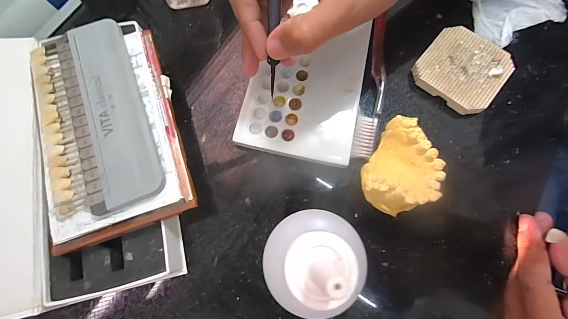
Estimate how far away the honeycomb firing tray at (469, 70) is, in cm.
23.3
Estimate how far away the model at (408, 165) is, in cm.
19.9
